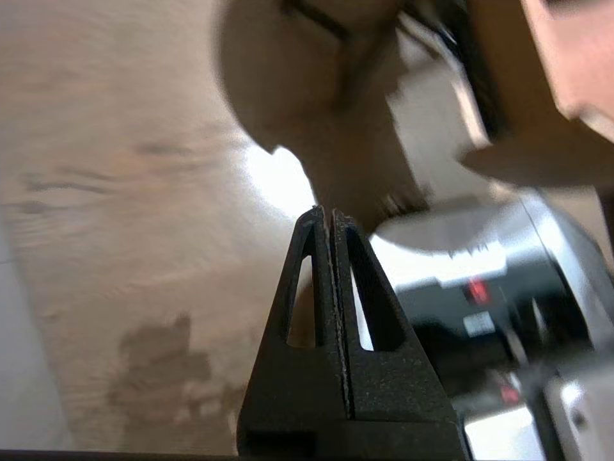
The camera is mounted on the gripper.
**Question:** how far is it the spot at column 451, row 282 to the floor near column 107, row 223
Round it. Tell me briefly.
**Answer:** Roughly 0.65 meters in a straight line.

**Question:** how far is it the spot at column 84, row 287 to the spot at column 517, row 248
Round it. Tell me briefly.
**Answer:** Roughly 0.78 meters in a straight line.

**Question:** how far is it the spot at column 160, row 263 to the spot at column 373, row 115
Round it. Tell me briefly.
**Answer:** Roughly 0.52 meters in a straight line.

**Question:** how far is it the spot at column 425, row 50 to the spot at column 561, row 294
Round it. Tell me briefly.
**Answer:** Roughly 0.53 meters in a straight line.

